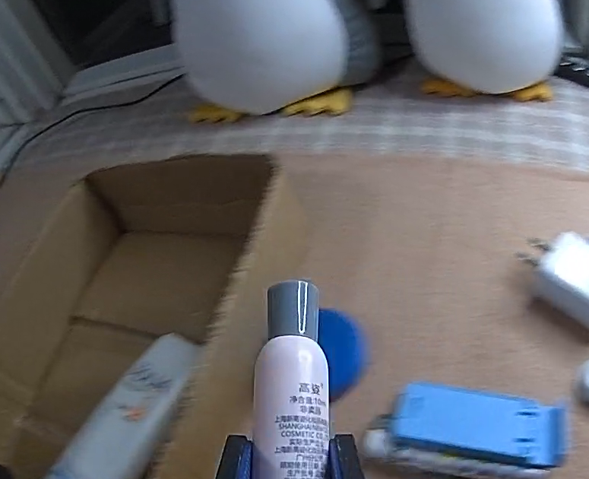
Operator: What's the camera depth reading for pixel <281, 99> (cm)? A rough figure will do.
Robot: I'd estimate 39 cm.
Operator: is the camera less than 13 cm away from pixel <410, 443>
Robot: nope
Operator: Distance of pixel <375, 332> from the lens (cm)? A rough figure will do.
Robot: I'd say 24 cm.
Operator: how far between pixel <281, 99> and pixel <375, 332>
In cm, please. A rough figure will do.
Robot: About 23 cm apart.
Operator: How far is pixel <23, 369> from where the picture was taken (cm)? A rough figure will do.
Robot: 27 cm from the camera.
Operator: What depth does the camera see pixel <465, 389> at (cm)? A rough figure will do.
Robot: It's roughly 20 cm from the lens.
